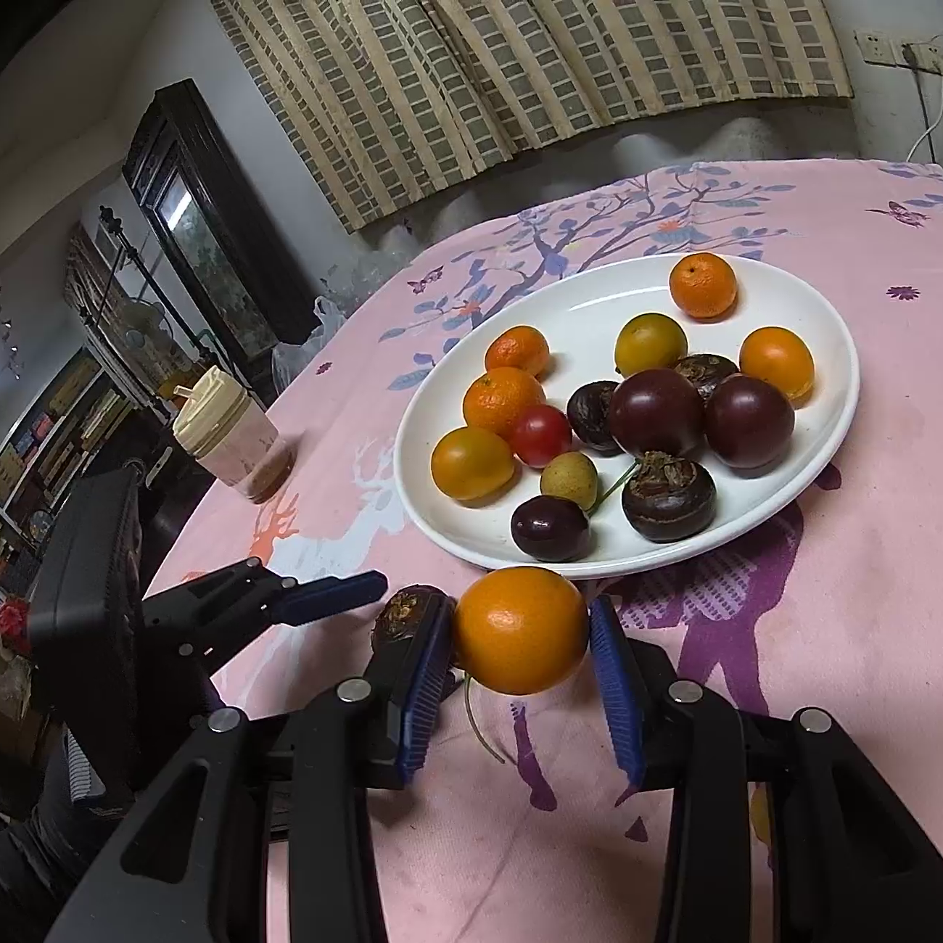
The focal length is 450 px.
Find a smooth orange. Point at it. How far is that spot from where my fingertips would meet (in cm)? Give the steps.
Where the fingertips would meet: pixel (525, 617), depth: about 12.9 cm
Smooth orange: pixel (521, 629), depth: about 10.9 cm
Ahead = object depth - fingertip depth = 10.9 - 12.9 = -2.0 cm
Right of the fingertips: about -0.1 cm
Down from the fingertips: about -0.2 cm
Straight-line distance = sqrt(ahead^2 + right^2 + down^2) = sqrt((-2.0)^2 + (-0.1)^2 + (-0.2)^2) = 2.0 cm
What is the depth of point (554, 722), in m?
0.149
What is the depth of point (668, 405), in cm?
16.7
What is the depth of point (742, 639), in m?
0.139
